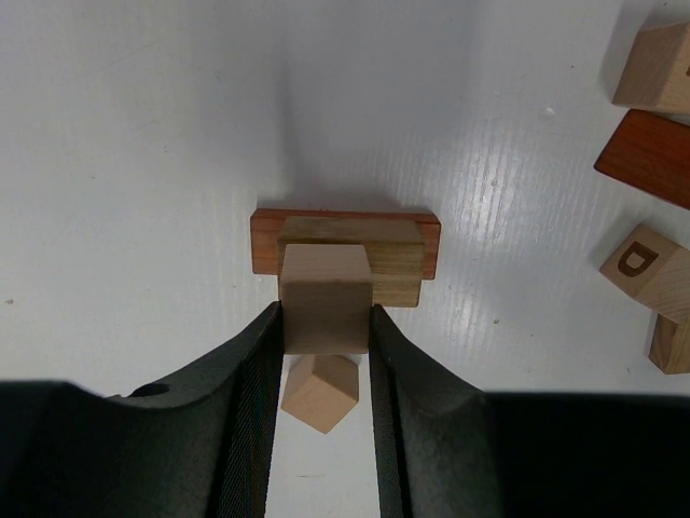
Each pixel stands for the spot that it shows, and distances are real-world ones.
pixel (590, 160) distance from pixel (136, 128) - 21.2 centimetres
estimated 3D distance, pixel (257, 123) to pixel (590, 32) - 14.7 centimetres
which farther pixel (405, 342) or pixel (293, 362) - Pixel (293, 362)
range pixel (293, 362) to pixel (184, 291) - 7.2 centimetres
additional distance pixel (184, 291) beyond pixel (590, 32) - 5.4 centimetres
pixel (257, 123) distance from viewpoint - 19.2 centimetres
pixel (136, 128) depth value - 19.4 centimetres
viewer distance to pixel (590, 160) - 19.5 centimetres
